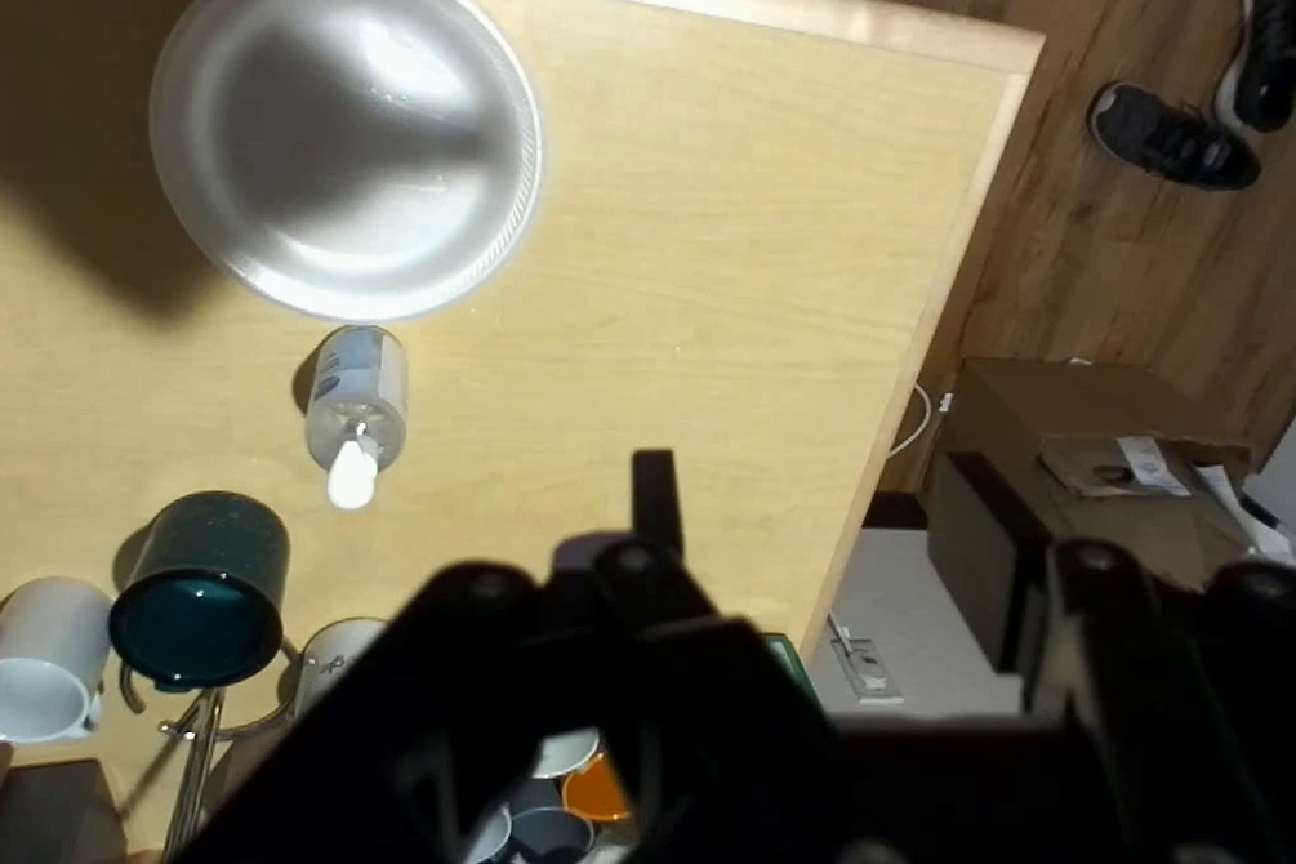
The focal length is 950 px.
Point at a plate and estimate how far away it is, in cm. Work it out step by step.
Location: (350, 142)
Edge pixels: (150, 137), (540, 137)
Apparent span = 540 - 150 = 390 px
Real span ≈ 22.2 cm
Distance = focal length * real span / apparent span = 950 * 22.2 / 390 = 54.1 cm
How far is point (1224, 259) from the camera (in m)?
1.769
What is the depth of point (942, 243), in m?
0.685
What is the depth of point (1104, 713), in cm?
8.9
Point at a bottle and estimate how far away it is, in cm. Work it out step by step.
Location: (355, 379)
Edge pixels: (306, 417), (404, 417)
Apparent span = 404 - 306 = 98 px
Real span ≈ 5.5 cm
Distance = focal length * real span / apparent span = 950 * 5.5 / 98 = 53.3 cm
